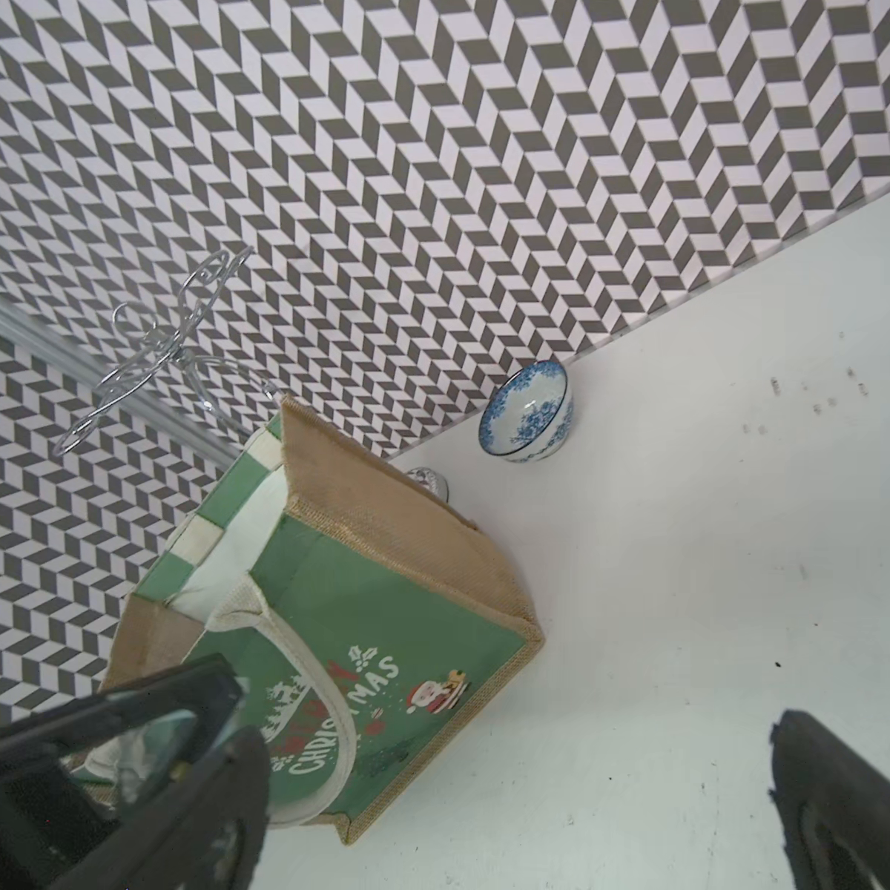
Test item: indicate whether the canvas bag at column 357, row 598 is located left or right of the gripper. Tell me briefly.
The canvas bag? left.
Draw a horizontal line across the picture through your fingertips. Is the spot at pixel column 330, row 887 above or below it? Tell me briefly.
In the picture, the spot at pixel column 330, row 887 is below the fingertips.
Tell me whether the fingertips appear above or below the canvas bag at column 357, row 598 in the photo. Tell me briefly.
The fingertips appear below the canvas bag at column 357, row 598 in the photo.
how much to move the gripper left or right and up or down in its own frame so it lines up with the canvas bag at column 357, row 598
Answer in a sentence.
The gripper should go 3.7 inches left and 5.7 inches down.
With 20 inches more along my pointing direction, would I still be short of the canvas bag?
No.
